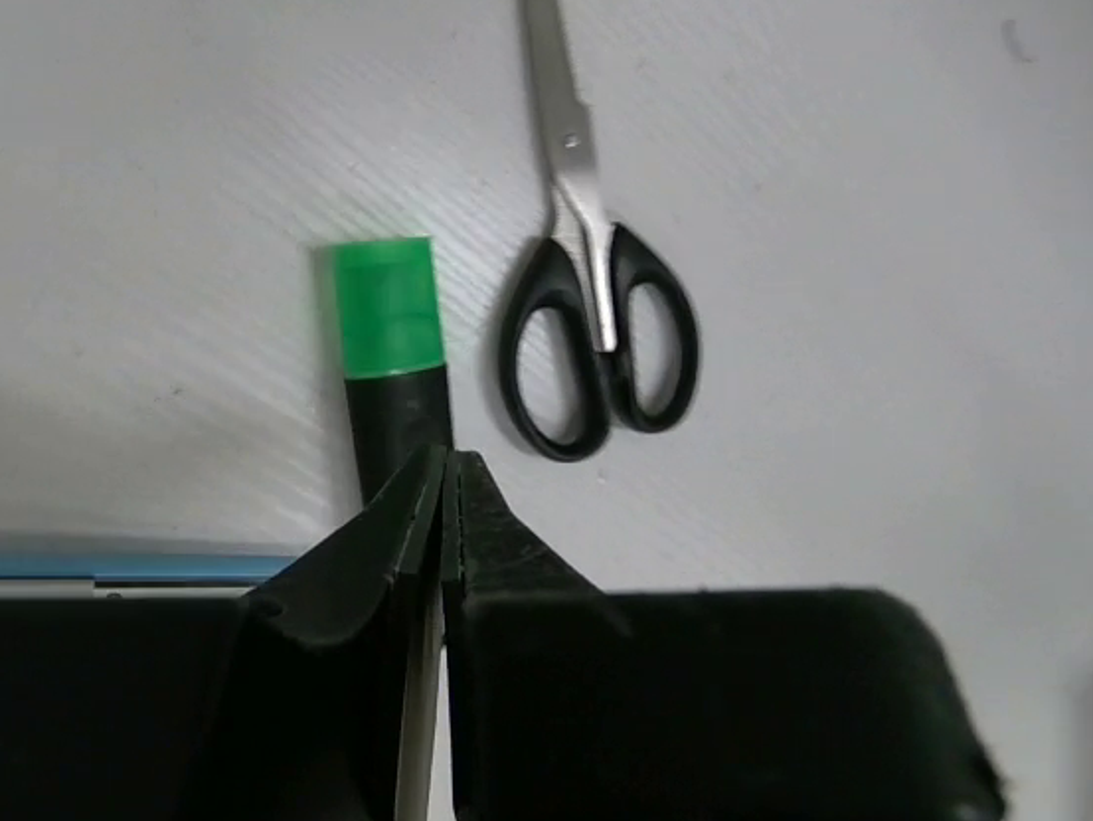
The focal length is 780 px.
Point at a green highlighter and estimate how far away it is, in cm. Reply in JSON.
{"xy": [384, 279], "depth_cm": 18.0}
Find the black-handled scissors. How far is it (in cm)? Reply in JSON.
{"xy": [613, 264], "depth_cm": 21.2}
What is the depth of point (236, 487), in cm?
18.7
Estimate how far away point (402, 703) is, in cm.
8.6
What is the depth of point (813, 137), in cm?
24.2
